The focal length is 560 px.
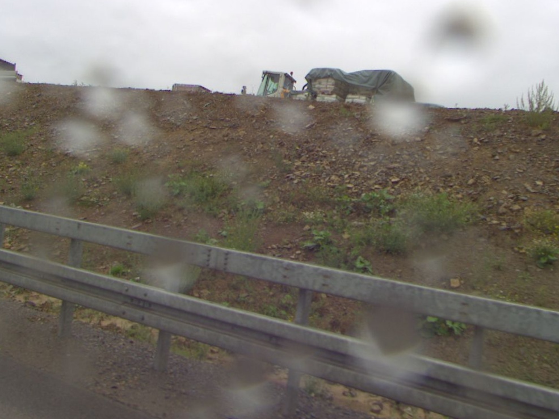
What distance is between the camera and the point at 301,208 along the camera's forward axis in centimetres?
1093

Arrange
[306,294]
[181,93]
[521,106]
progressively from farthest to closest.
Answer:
1. [181,93]
2. [521,106]
3. [306,294]

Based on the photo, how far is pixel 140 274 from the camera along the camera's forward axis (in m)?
8.97

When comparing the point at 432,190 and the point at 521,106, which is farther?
the point at 521,106

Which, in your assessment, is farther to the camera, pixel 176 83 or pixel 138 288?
pixel 176 83

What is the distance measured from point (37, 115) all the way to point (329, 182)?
12.1 metres

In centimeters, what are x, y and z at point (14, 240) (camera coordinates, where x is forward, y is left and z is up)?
(1111, 526, -59)

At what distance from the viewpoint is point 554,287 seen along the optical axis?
7827 millimetres

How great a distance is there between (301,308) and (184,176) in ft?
20.3

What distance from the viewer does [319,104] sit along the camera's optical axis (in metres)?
16.5

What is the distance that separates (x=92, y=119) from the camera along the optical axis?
59.1ft

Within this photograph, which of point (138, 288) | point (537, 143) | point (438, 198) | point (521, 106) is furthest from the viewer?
point (521, 106)

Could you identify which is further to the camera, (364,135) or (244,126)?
(244,126)

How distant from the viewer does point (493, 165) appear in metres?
11.4

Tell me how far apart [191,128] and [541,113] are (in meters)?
9.23

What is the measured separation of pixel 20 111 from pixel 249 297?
50.7 feet

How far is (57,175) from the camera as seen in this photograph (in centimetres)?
1463

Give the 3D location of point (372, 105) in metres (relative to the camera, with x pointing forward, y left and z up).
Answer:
(15.93, -2.65, 2.85)

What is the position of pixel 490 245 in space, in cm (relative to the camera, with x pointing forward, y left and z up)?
(906, -340, -55)

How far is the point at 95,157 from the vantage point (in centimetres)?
1547

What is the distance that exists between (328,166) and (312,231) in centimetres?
275

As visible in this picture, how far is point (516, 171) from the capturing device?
35.9ft

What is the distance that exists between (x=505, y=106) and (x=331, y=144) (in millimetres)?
4632
